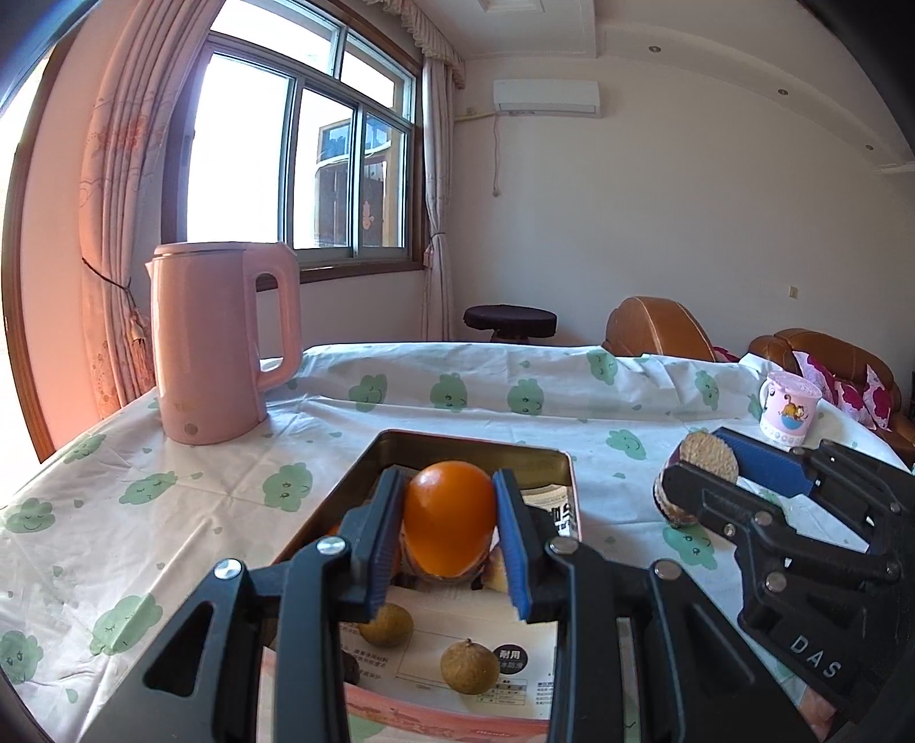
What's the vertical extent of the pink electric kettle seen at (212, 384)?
It's 20.1 cm tall.

